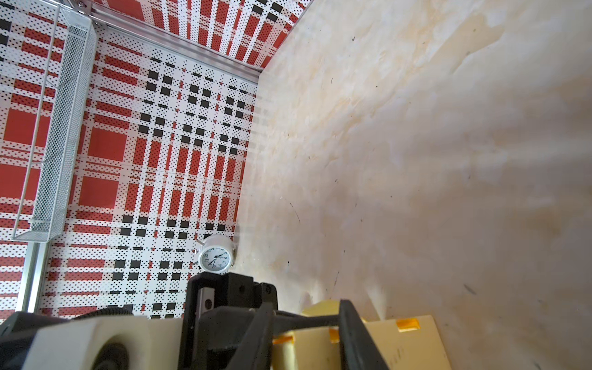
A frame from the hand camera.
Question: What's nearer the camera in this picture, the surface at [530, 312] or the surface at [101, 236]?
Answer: Closer: the surface at [530, 312]

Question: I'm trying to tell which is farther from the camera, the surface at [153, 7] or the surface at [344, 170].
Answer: The surface at [153, 7] lies farther out.

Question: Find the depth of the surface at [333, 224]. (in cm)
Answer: 23.9 cm or so.

